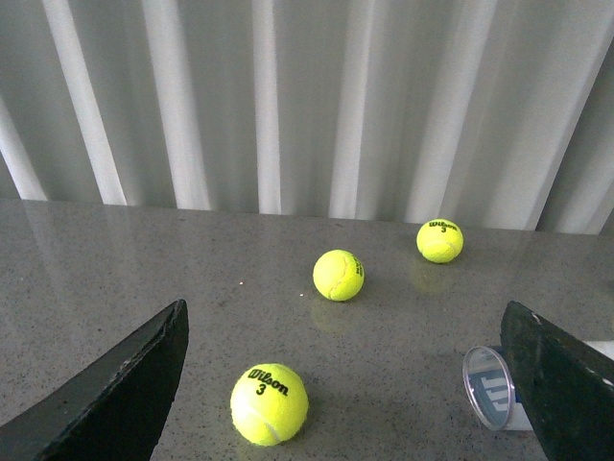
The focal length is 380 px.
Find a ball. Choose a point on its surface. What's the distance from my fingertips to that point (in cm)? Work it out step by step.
Where the fingertips would meet: at (340, 316), depth ≈ 10.2 cm
Ball: at (270, 402), depth ≈ 31.4 cm
Forward = object depth − fingertip depth = 31.4 − 10.2 = 21.2 cm
Right of the fingertips ≈ -3.9 cm
Down from the fingertips ≈ 11.6 cm
Straight-line distance = √(forward² + right² + down²) = √(21.2² + (-3.9)² + 11.6²) = 24.5 cm
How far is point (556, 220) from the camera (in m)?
0.719
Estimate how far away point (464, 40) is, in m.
0.546
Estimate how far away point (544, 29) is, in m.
0.547
